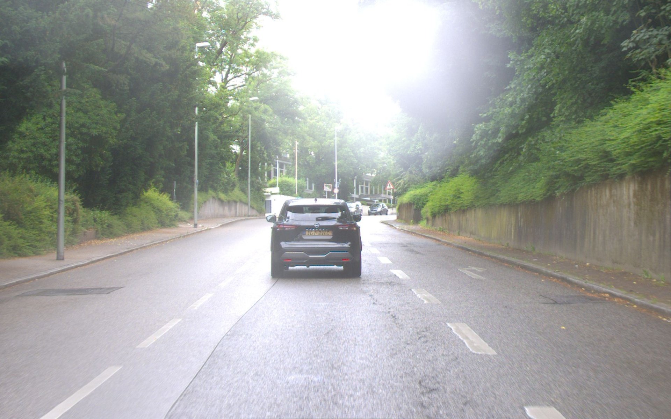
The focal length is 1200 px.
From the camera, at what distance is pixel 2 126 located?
31.8m

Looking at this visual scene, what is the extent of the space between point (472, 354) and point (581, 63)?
17919 millimetres

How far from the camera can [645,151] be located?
21958 mm

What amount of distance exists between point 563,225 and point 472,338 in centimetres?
1822

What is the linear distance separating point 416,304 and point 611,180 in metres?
9.39

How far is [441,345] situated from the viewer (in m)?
13.0

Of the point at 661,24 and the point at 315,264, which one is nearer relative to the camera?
the point at 661,24

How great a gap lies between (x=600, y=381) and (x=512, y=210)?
29832mm

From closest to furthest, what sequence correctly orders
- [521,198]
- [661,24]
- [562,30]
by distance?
[661,24] < [562,30] < [521,198]

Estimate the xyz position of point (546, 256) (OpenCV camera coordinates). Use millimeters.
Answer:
(5755, 1366, 32267)

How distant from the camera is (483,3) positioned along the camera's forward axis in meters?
31.4

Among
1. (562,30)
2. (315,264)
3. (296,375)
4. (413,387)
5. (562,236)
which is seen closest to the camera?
(413,387)

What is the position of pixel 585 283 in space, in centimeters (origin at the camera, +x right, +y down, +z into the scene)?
(470, 145, 2229)

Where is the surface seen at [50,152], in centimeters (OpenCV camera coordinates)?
(-973, -180, 4115)

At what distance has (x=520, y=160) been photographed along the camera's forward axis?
125 ft

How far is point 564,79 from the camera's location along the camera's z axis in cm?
2940

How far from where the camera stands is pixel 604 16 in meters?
23.8

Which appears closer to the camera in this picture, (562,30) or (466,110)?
(562,30)

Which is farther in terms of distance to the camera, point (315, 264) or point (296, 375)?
point (315, 264)

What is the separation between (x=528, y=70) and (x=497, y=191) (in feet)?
25.0

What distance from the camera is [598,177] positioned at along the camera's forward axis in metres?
26.8

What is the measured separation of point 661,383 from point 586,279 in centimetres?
1260

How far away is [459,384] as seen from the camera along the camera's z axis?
33.9 feet
